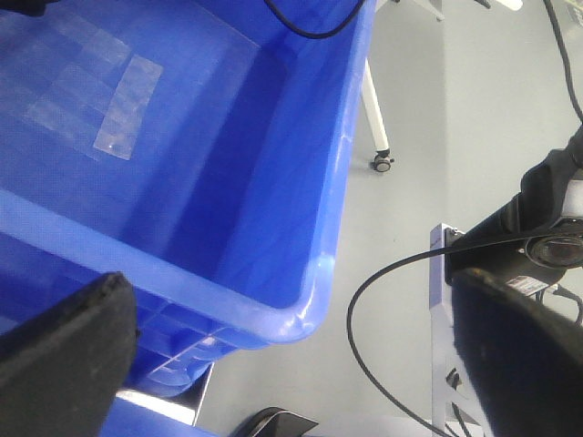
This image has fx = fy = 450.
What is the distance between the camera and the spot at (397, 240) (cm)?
136.9 centimetres

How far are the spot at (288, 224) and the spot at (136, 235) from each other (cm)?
14.5 centimetres

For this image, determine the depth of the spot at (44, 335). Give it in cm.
8.0 centimetres

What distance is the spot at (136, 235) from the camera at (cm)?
35.6 centimetres

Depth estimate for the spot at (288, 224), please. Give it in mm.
278 millimetres

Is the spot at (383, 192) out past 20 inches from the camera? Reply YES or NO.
YES

